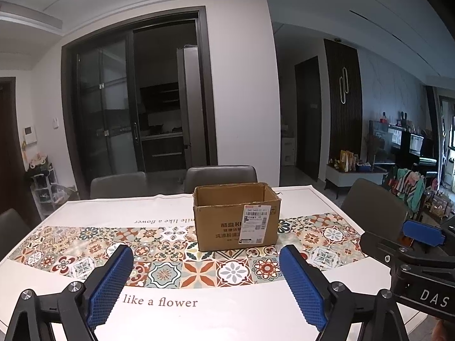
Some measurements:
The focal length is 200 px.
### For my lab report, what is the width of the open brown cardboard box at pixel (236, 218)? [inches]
~9.0 inches

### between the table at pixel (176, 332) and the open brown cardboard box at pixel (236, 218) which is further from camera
the open brown cardboard box

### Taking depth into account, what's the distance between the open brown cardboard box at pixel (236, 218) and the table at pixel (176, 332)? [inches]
~12.5 inches

